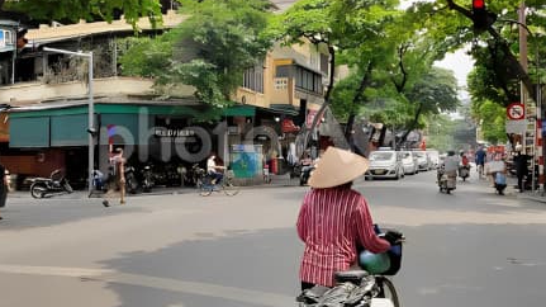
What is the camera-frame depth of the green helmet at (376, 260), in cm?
364.8
